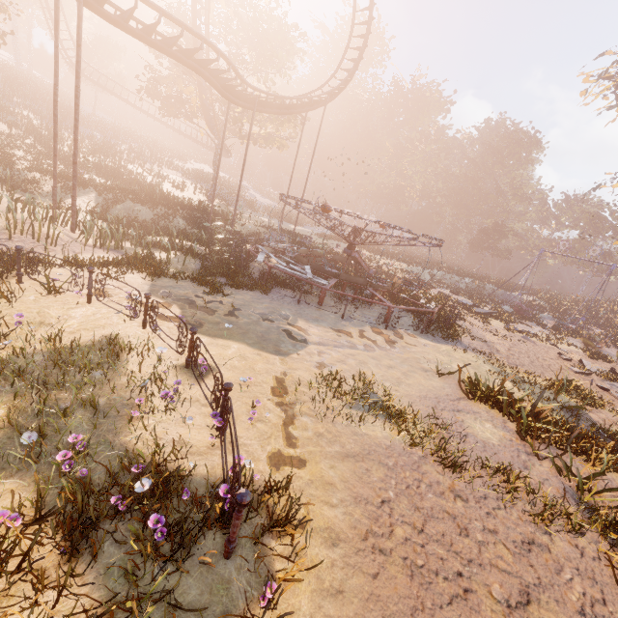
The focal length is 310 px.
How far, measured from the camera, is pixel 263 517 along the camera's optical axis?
4.12 m

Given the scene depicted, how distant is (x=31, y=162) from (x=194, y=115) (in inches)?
579

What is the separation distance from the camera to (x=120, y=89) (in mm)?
51406

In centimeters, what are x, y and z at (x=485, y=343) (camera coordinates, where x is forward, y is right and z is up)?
(1493, 851, -166)

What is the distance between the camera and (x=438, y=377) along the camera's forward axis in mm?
9859

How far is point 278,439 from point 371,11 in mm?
31323

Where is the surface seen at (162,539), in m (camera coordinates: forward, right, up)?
(3.35, -1.59, -2.50)

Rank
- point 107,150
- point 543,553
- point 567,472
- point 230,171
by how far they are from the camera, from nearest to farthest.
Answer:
point 543,553, point 567,472, point 107,150, point 230,171

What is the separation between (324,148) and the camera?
72.9 m

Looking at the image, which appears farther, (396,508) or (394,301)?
(394,301)

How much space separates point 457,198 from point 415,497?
6826 centimetres

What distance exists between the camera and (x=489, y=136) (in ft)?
248

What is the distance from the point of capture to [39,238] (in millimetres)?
11203

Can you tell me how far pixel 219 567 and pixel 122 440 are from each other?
7.78 ft

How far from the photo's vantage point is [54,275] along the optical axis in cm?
941

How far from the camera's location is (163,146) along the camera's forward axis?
50.8m

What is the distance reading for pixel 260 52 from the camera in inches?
1131

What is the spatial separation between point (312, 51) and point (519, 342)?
3100 inches

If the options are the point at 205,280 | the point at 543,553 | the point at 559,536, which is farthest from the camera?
the point at 205,280

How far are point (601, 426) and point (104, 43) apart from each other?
69.2 metres

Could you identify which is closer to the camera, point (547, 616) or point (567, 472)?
point (547, 616)

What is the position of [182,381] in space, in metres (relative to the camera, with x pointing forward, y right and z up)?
(6.28, -2.58, -1.48)

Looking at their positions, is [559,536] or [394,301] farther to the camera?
[394,301]
